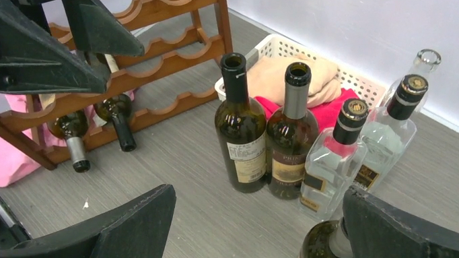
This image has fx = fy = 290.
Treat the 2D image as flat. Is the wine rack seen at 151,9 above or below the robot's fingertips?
Above.

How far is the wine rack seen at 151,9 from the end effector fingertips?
Around 418 mm.

